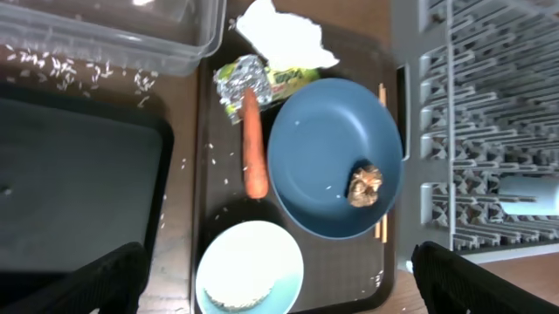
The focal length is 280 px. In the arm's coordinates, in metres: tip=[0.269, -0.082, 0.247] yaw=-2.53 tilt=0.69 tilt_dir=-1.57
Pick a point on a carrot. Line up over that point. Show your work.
Carrot: pixel (253, 144)
Going straight down, the gripper lands at: (186, 204)
Gap right in the picture ≈ 0.047 m
Gap up in the picture ≈ 0.061 m
Picture right, in the arm's axes = (cos(yaw), sin(yaw)) = (cos(-2.53), sin(-2.53)) = (-0.819, -0.574)
Picture up, in the arm's axes = (-sin(yaw), cos(yaw)) = (0.574, -0.819)
Move = gap right × picture right + gap up × picture up = 0.047 × (-0.819, -0.574) + 0.061 × (0.574, -0.819) = (-0.003, -0.077) m
New position = tip + move = (0.269, -0.082) + (-0.003, -0.077) = (0.266, -0.159) m
Length of the move = √((-0.003)² + (-0.077)²) = 0.077 m
Lined up before the move (within 0.02 m)? 0.077 ≥ 0.02, so no
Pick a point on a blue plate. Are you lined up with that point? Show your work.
Blue plate: pixel (334, 134)
Going straight down, the gripper lands at: (186, 204)
Gap right in the picture ≈ 0.198 m
Gap up in the picture ≈ 0.094 m
Picture right, in the arm's axes = (cos(yaw), sin(yaw)) = (cos(-2.53), sin(-2.53)) = (-0.819, -0.574)
Picture up, in the arm's axes = (-sin(yaw), cos(yaw)) = (0.574, -0.819)
Move = gap right × picture right + gap up × picture up = 0.198 × (-0.819, -0.574) + 0.094 × (0.574, -0.819) = (-0.108, -0.191) m
New position = tip + move = (0.269, -0.082) + (-0.108, -0.191) = (0.161, -0.273) m
Length of the move = √((-0.108)² + (-0.191)²) = 0.219 m
Lined up (within 0.02 m)? 0.219 ≥ 0.02, so no
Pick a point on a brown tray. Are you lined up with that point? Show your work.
Brown tray: pixel (344, 262)
Going straight down, the gripper lands at: (186, 204)
Gap right in the picture ≈ 0.218 m
Gap up in the picture ≈ -0.087 m
Picture right, in the arm's axes = (cos(yaw), sin(yaw)) = (cos(-2.53), sin(-2.53)) = (-0.819, -0.574)
Picture up, in the arm's axes = (-sin(yaw), cos(yaw)) = (0.574, -0.819)
Move = gap right × picture right + gap up × picture up = 0.218 × (-0.819, -0.574) + (-0.087) × (0.574, -0.819) = (-0.228, -0.054) m
New position = tip + move = (0.269, -0.082) + (-0.228, -0.054) = (0.041, -0.136) m
Length of the move = √((-0.228)² + (-0.054)²) = 0.234 m
Lined up (within 0.02 m)? 0.234 ≥ 0.02, so no
